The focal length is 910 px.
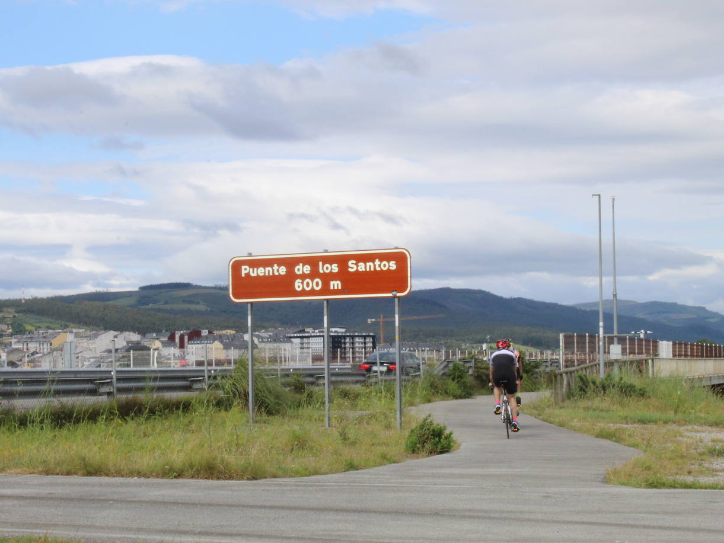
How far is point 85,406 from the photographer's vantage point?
17119mm

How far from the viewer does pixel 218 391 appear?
2052 cm

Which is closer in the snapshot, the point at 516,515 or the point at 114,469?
the point at 516,515

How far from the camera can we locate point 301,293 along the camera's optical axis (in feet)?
58.5

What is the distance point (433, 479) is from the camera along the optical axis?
1016 cm

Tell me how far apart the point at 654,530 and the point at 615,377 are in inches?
777

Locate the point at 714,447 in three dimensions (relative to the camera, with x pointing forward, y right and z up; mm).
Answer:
(13657, 5254, -2632)

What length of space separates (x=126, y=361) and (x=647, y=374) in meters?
16.4

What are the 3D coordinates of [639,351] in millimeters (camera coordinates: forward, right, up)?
(41485, 12587, -3646)

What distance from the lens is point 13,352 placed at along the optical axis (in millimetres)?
42162

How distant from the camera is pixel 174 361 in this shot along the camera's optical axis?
3759 cm

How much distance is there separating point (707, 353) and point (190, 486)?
4598 cm

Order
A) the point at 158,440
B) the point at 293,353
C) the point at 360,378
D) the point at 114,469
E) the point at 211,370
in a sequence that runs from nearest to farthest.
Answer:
1. the point at 114,469
2. the point at 158,440
3. the point at 211,370
4. the point at 360,378
5. the point at 293,353

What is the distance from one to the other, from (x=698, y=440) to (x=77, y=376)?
1297cm

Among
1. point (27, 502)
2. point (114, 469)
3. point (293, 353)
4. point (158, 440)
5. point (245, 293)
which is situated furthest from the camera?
point (293, 353)

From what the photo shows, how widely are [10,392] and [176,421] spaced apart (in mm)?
3072

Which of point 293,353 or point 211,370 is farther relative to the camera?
point 293,353

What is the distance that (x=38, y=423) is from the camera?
15008mm

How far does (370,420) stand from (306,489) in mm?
9207

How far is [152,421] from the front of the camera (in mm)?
17307

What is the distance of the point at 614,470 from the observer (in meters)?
10.5

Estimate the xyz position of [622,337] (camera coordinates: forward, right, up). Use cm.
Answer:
(4508, 1286, -326)
